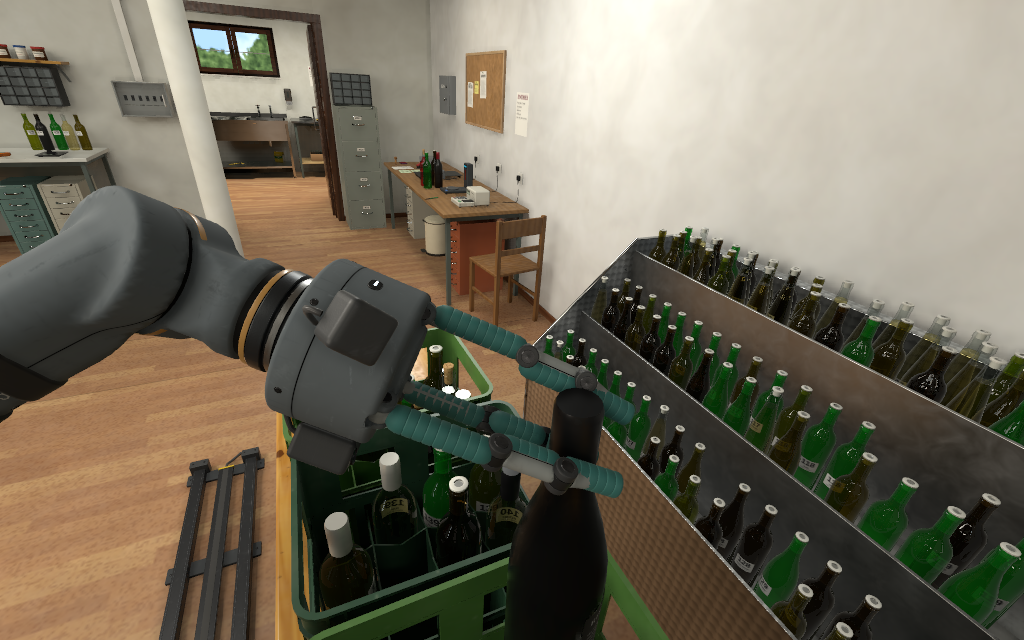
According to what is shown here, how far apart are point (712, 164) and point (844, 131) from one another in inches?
20.55

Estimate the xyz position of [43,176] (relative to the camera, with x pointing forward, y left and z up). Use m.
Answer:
(4.161, 4.391, 1.345)

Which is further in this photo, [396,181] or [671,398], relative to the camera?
[396,181]

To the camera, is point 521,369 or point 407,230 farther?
point 407,230

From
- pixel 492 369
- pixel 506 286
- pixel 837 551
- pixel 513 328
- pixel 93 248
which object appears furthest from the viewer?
pixel 506 286

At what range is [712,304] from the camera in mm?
1621

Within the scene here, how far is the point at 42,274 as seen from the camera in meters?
0.218

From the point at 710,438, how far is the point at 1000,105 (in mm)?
1132

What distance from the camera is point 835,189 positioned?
148.7 centimetres

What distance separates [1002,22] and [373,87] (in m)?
5.194

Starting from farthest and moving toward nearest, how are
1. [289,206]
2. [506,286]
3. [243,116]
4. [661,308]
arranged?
[243,116], [289,206], [506,286], [661,308]

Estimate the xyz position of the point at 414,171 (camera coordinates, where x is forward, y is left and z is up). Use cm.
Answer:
(463.2, 101.7, 154.9)

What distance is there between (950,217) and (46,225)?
6164mm

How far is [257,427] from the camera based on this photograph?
2275 millimetres

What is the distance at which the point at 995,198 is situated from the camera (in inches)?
45.21

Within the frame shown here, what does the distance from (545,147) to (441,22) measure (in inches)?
103.47

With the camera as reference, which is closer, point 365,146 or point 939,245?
point 939,245

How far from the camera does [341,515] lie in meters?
0.609

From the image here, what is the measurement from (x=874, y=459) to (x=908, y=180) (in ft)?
2.776

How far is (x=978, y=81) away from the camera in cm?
114.4

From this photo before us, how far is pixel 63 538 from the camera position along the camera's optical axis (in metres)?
1.695

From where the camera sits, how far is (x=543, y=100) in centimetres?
307.1

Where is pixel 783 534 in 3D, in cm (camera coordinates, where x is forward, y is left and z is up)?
(122.3, -74.8, -59.1)
